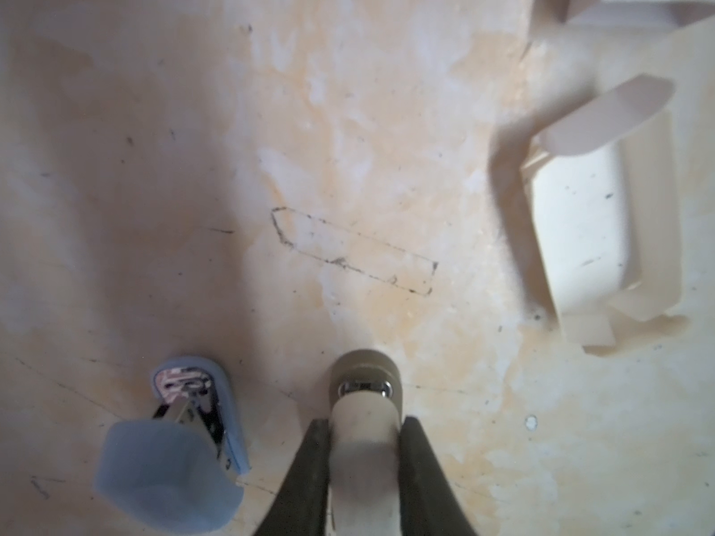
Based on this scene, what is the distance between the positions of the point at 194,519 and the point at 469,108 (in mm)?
151

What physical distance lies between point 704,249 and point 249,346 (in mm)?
159

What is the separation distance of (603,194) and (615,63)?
0.032 meters

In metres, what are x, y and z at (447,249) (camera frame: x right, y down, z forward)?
(0.029, -0.006, 0.098)

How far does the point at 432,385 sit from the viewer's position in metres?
0.120

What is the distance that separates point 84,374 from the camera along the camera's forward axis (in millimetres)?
122

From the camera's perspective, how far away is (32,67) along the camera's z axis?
0.269 feet

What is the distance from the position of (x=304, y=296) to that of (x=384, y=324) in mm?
30

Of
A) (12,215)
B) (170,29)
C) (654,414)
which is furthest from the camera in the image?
(654,414)

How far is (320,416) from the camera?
0.419 ft

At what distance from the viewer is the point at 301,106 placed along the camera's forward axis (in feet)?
0.273

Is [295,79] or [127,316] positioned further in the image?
[127,316]

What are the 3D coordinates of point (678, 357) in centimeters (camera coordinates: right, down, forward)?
(12.2, 3.2, 11.2)

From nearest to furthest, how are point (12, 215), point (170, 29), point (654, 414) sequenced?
point (170, 29) → point (12, 215) → point (654, 414)

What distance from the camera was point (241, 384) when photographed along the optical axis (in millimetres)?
122

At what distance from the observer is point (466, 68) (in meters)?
0.079

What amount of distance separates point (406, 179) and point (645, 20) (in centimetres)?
6.7

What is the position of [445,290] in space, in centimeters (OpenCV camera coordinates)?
(3.0, 0.7, 10.4)

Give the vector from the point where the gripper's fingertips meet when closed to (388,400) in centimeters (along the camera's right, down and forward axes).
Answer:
(0.8, -1.0, 0.1)

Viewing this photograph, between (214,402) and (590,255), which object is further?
(214,402)

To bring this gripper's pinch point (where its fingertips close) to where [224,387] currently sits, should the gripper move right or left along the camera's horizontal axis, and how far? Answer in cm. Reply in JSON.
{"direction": "left", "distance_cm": 5.2}

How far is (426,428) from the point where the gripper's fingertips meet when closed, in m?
0.046

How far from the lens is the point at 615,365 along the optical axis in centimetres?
11.4

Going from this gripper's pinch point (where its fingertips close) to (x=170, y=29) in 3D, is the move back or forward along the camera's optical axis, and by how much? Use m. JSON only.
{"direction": "back", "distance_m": 0.017}

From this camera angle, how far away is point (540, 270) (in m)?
0.100

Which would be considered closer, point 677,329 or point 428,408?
point 677,329

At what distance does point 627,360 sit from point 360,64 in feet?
0.444
